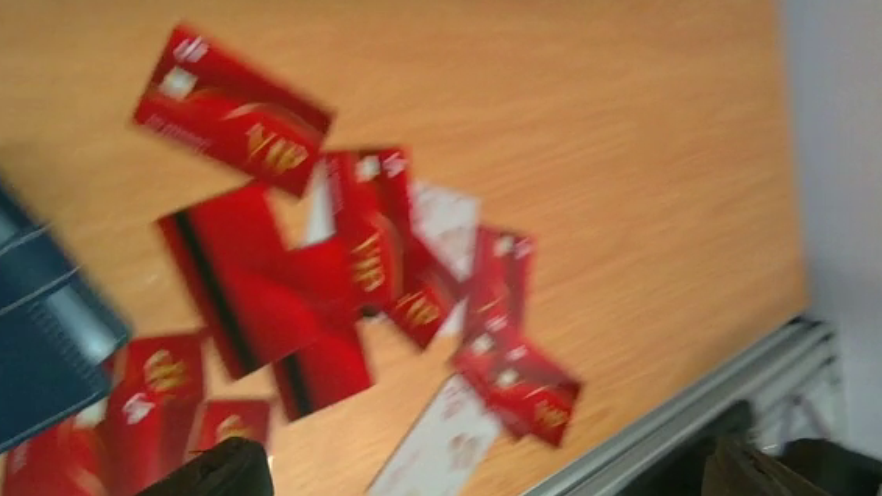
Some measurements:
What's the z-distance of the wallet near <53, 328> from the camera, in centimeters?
Depth: 20.9 centimeters.

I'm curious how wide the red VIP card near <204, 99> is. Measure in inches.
1.9 inches

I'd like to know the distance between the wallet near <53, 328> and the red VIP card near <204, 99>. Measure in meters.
Somewhere around 0.126 meters.

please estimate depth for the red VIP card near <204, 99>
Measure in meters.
Looks like 0.285 meters.

